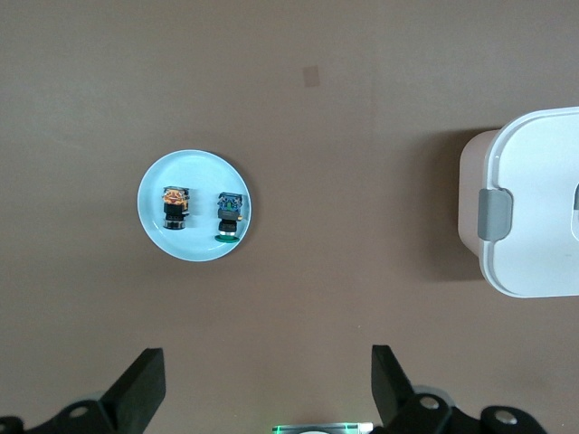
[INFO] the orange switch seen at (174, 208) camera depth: 21.8 inches.
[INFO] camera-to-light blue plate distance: 23.5 inches.
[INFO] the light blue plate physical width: 7.3 inches.
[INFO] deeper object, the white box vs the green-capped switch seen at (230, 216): The green-capped switch.
